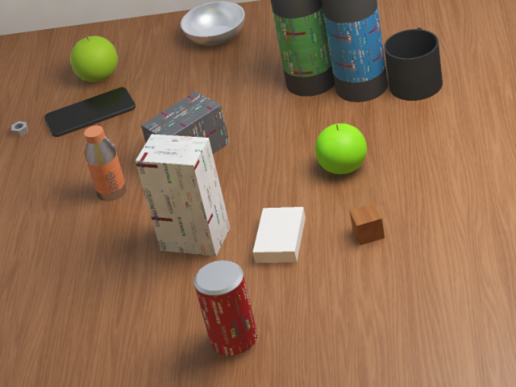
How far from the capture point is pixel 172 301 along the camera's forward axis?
6.255ft

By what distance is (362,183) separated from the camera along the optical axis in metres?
2.041

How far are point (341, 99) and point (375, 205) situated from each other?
0.289 meters

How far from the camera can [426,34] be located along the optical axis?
2.192m

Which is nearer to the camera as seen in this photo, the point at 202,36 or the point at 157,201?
the point at 157,201

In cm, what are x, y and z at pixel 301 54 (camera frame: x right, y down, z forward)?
(7.2, -22.9, 219.4)

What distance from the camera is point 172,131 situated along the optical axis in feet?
6.872

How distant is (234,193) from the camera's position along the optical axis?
2.075m

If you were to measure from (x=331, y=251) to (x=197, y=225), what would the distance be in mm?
199

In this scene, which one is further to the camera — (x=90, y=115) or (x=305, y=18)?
(x=90, y=115)

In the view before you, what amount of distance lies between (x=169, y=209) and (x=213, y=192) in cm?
6.8

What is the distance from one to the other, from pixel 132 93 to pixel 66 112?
0.121 meters

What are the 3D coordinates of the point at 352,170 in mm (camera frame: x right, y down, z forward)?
(146, -35, 2045)

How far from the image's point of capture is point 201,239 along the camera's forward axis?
1953mm

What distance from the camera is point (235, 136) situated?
7.193 ft

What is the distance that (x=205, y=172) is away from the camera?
6.238 ft

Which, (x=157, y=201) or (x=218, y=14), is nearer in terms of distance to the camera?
(x=157, y=201)
